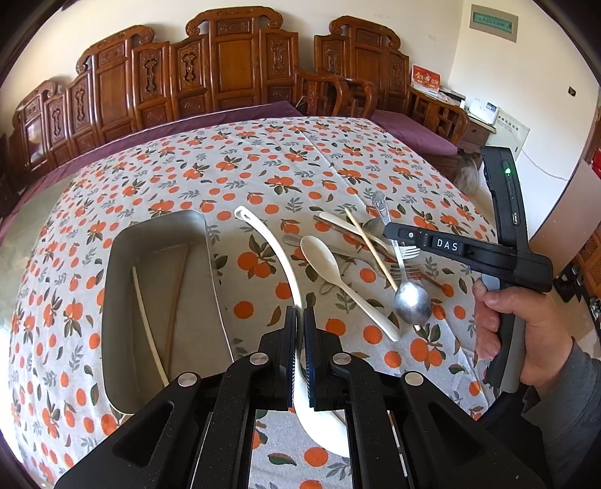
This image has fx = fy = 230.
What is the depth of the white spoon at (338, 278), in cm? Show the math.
Physical size ≈ 13.8 cm
Opposite edges: (303, 237), (382, 330)
Size in the image = sqrt((382 - 303)^2 + (330 - 237)^2) = 122 px
Distance from the camera = focal length * physical size / size in the image = 230 * 13.8 / 122 = 26.0 cm
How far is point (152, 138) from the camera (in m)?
0.792
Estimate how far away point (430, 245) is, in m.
0.169
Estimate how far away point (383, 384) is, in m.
0.072
